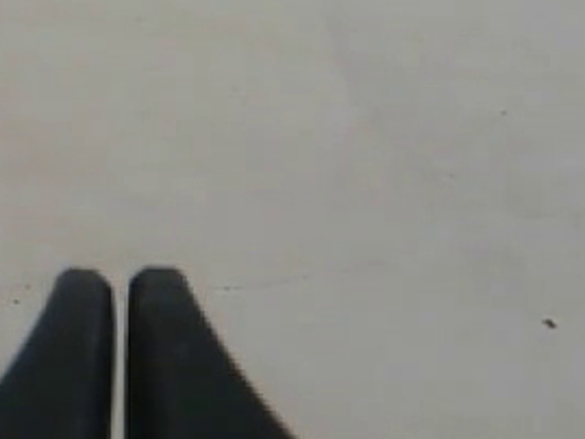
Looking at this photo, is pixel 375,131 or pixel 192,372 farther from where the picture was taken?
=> pixel 375,131
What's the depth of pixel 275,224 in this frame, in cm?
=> approx. 38.7 centimeters
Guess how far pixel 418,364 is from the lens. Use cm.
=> approx. 35.4 centimeters
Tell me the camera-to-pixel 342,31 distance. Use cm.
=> approx. 48.9 centimeters
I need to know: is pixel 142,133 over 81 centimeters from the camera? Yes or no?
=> no
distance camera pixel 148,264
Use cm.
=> approx. 36.2 centimeters
